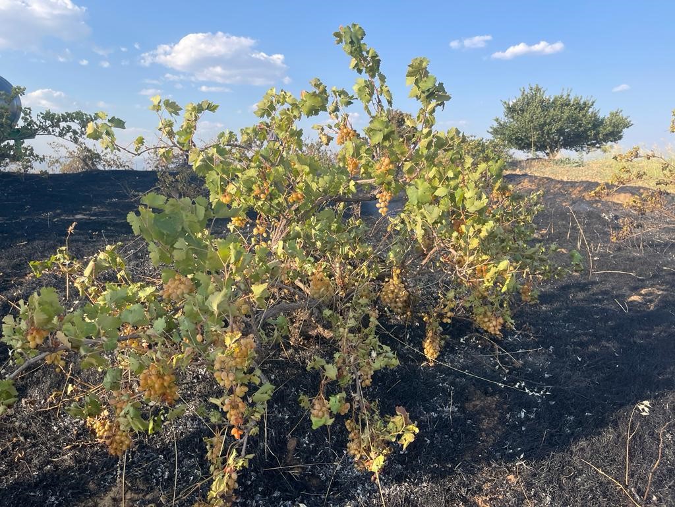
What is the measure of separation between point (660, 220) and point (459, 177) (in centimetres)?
653

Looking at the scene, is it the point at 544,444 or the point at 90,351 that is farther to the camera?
the point at 544,444

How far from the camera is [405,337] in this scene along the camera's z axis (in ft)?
10.2

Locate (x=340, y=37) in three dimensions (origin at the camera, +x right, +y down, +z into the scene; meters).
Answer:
(0.02, -1.39, 2.70)

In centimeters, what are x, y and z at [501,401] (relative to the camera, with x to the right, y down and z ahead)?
(101, 92, 260)

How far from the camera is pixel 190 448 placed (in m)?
2.11

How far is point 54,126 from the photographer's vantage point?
25.2 feet

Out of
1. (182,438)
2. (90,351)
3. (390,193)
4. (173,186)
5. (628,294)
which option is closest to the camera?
(90,351)

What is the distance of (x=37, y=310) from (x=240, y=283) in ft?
2.19

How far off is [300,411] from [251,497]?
526 mm

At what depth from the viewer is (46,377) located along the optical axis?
258 centimetres

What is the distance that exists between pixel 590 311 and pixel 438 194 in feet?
8.05

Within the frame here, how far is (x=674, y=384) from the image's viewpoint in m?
2.84

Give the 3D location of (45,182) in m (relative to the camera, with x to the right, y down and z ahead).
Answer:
(-5.50, -1.33, 7.89)

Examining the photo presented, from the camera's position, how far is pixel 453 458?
2.21 m

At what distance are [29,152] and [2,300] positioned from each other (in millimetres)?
5526

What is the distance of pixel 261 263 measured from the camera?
6.08 ft

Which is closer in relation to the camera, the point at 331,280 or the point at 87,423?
the point at 87,423

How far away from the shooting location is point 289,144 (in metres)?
2.80

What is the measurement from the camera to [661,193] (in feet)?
21.7

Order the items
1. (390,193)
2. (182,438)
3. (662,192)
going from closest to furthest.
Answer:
(182,438)
(390,193)
(662,192)

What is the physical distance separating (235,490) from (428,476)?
0.94 meters

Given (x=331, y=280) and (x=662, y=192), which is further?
(x=662, y=192)
